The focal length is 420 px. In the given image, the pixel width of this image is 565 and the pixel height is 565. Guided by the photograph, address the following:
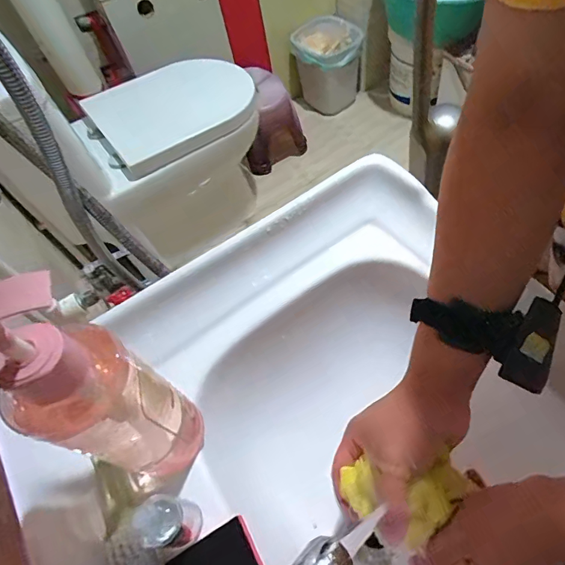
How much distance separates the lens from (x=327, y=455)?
47.6 centimetres

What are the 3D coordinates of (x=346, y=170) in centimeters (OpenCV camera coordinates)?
(7.7, -13.5, 48.5)

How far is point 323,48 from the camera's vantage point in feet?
5.311

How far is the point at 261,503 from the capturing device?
0.448 metres

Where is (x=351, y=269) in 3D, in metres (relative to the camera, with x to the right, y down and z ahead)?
(0.080, -0.016, 0.470)

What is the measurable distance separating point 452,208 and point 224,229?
1.351 m

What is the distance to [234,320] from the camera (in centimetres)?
45.9

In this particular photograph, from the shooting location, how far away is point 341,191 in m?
0.480

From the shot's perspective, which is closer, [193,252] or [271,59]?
[193,252]

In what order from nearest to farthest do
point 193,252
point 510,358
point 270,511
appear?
1. point 510,358
2. point 270,511
3. point 193,252

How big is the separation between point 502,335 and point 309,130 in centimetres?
166.9

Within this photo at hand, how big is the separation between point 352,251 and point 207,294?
0.169 m

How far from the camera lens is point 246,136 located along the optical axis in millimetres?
1306

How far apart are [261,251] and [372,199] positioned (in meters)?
0.145

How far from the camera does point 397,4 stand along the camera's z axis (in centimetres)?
140.5

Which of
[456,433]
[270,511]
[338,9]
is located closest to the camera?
[456,433]

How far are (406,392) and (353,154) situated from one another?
1625 millimetres

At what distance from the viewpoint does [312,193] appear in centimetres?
47.4

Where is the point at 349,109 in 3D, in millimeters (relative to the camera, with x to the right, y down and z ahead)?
(308, -798, 1844)

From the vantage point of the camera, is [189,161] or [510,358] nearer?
[510,358]

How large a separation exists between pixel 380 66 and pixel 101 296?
5.619 feet

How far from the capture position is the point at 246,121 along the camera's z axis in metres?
1.253
